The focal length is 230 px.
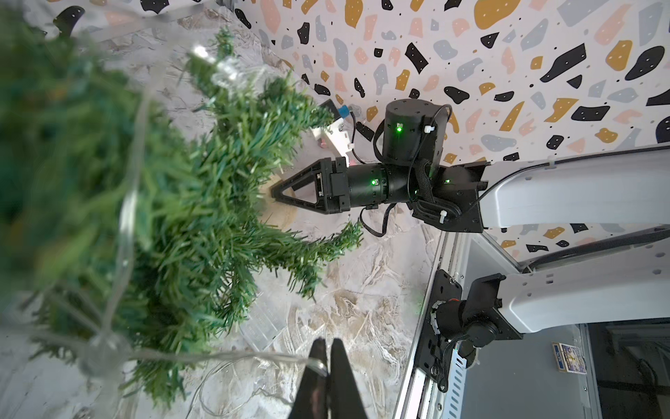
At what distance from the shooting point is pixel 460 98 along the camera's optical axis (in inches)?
19.14

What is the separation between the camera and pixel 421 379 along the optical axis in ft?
1.343

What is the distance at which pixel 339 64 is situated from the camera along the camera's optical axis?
0.557 metres

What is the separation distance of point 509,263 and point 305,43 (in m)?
0.761

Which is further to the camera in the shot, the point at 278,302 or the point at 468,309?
the point at 468,309

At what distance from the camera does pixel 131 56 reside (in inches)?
15.58

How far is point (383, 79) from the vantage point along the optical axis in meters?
0.532

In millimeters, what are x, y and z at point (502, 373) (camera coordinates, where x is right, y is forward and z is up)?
(363, 494, -307)

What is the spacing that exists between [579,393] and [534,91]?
68.8 centimetres

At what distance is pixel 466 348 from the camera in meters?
0.471

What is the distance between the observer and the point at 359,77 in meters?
0.553

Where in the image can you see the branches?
[202,203]

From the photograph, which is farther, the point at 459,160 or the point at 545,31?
the point at 459,160

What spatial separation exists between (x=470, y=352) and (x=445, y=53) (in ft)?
1.819

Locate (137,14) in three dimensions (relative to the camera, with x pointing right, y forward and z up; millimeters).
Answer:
(-355, 432, 352)

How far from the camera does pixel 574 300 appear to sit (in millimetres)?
271

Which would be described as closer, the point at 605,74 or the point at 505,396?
the point at 605,74

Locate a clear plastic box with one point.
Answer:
(261, 322)

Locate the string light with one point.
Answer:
[217,357]

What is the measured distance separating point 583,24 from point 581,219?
341 mm
